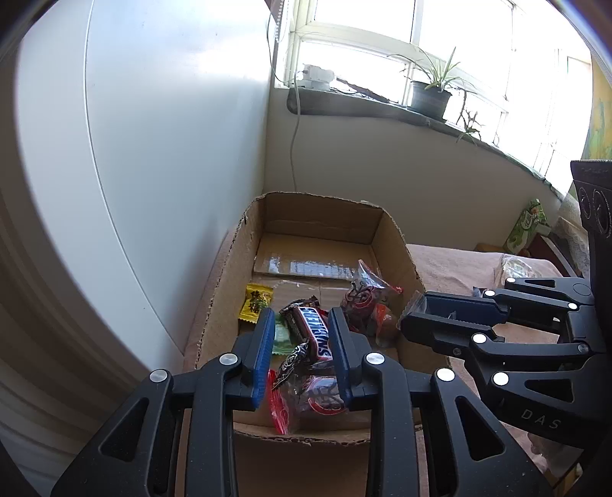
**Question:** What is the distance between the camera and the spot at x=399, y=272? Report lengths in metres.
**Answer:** Roughly 0.23 metres.

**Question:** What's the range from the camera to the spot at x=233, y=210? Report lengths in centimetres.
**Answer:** Around 35 centimetres.

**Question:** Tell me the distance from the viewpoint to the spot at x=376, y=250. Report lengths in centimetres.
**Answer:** Roughly 30 centimetres.

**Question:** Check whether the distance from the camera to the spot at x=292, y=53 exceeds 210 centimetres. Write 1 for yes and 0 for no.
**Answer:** 0

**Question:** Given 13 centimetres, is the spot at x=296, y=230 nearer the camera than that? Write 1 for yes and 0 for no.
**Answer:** 0

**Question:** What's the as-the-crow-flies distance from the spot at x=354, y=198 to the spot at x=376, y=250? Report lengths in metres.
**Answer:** roughly 0.45 metres

